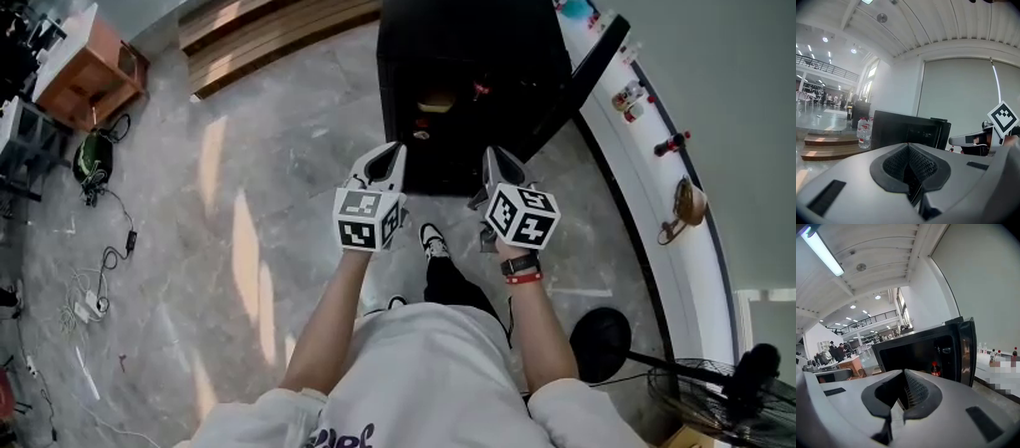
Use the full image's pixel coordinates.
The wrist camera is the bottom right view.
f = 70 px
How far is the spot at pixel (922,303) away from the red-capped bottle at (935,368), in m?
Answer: I get 2.048 metres.
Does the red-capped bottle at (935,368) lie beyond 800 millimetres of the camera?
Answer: No
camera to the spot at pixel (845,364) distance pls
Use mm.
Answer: Roughly 1473 millimetres.
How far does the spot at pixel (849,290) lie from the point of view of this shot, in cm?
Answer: Approximately 153.1 centimetres.
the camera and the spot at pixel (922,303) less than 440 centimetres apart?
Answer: Yes
